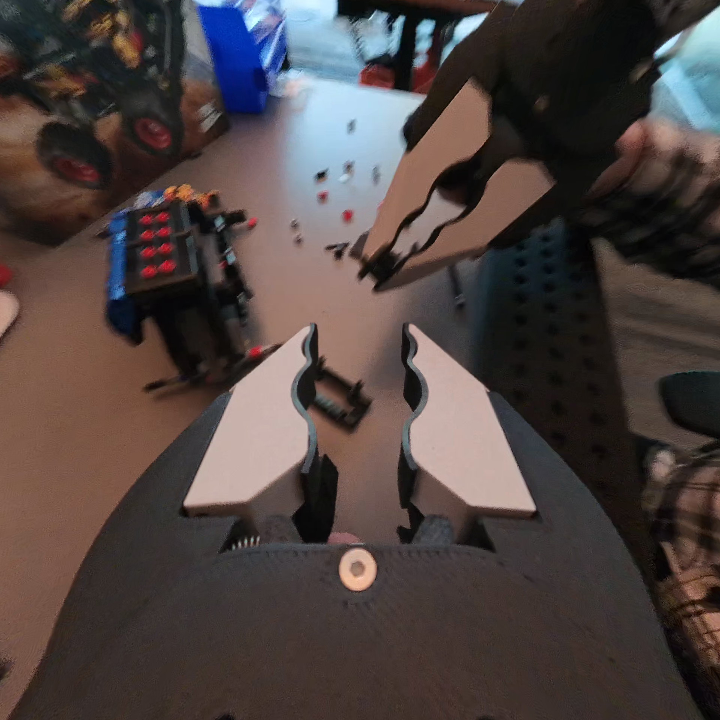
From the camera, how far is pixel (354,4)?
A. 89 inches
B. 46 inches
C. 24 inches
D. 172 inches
B. 46 inches
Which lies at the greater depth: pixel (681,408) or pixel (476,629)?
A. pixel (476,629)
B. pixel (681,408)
B. pixel (681,408)
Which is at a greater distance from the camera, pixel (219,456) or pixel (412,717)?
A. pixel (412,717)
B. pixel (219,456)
B. pixel (219,456)
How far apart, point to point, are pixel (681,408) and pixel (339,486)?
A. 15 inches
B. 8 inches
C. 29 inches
A. 15 inches
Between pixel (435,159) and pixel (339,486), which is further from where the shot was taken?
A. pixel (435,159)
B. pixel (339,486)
B. pixel (339,486)
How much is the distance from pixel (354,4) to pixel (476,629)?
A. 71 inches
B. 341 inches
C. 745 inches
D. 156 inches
A. 71 inches
